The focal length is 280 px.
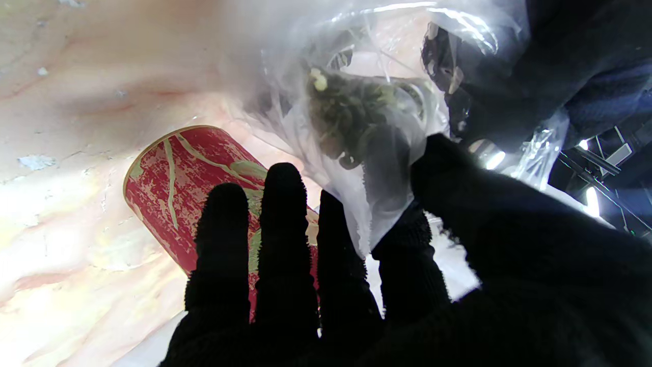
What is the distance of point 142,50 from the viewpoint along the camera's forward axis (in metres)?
0.16

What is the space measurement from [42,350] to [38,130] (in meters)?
0.23

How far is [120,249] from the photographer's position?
0.25 metres

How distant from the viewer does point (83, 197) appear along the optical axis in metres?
0.19

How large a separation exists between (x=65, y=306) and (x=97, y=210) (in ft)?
0.35

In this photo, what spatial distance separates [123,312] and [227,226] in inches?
12.19

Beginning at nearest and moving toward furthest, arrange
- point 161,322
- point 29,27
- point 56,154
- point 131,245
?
point 29,27 → point 56,154 → point 131,245 → point 161,322

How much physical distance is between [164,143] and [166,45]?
0.07 meters

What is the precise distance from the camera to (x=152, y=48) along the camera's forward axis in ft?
0.55

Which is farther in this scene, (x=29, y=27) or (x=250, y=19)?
(x=250, y=19)

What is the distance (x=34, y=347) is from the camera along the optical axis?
0.24 meters

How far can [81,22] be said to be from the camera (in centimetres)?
13.5

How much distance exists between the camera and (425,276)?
10.2 centimetres

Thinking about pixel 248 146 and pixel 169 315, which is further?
pixel 169 315

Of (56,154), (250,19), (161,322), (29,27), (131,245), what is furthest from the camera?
(161,322)

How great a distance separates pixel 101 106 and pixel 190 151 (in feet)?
0.20

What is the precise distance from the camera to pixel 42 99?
0.14 metres

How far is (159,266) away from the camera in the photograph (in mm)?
306

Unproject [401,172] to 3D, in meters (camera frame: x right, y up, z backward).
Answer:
(0.024, 0.003, -0.095)

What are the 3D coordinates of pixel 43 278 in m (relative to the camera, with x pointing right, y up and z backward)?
(-0.216, -0.074, -0.205)

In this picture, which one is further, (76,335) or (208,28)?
(76,335)

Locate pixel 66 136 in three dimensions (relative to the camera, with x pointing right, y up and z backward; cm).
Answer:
(-15.5, 2.5, -16.1)

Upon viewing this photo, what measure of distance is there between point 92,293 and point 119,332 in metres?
0.10
